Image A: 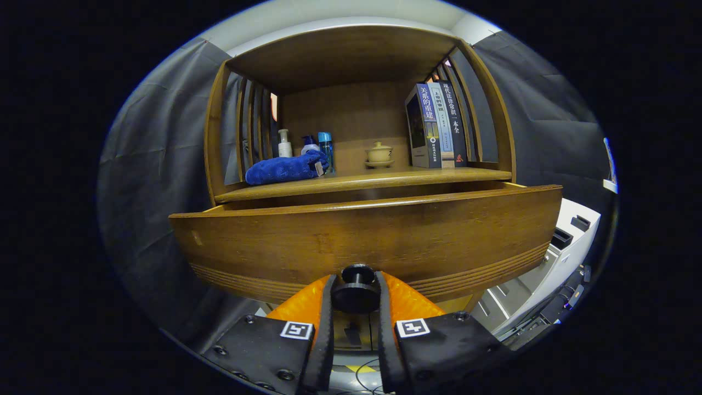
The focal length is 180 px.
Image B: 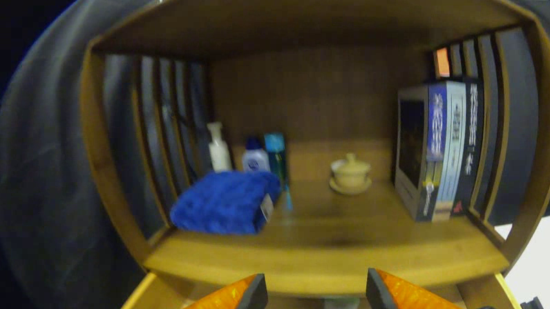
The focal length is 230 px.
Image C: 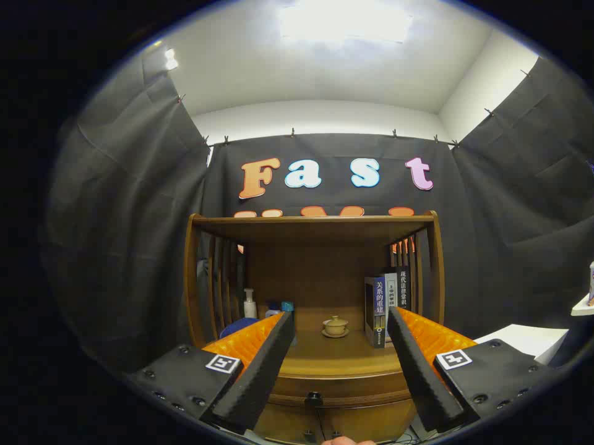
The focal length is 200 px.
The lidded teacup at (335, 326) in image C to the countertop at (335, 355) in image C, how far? 14.0 cm
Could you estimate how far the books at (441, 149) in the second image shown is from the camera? 26.5 cm
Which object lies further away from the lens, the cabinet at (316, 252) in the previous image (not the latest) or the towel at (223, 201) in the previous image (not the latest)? the towel
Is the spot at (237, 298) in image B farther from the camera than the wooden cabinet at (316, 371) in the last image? no
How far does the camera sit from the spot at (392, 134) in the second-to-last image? 47.9 cm
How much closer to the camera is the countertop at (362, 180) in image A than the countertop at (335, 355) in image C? 17.9 cm
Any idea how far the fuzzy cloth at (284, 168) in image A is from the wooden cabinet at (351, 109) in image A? 37.3 cm
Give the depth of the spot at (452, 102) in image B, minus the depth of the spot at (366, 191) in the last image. -100.0 cm
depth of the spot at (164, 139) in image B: 39.3 cm
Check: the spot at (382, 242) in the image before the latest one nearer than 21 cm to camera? no
